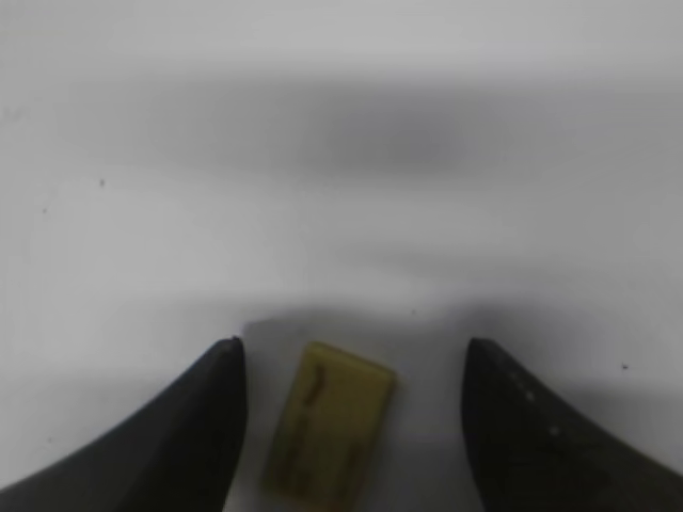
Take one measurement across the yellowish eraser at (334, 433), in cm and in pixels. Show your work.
Real span ≈ 2.2 cm
Opposite edges: (281, 415), (375, 448)
Span in pixels = sqrt((375 - 281)^2 + (448 - 415)^2) = 100 px
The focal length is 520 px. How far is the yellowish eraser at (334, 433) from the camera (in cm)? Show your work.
Distance from the camera = focal length * real span / span in pixels = 520 * 2.2 / 100 = 11.4 cm
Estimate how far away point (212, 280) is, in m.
0.13
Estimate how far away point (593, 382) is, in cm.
12.2
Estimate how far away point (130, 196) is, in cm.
13.3
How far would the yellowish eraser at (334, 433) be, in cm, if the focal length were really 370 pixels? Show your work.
Distance from the camera = focal length * real span / span in pixels = 370 * 2.2 / 100 = 8.1 cm
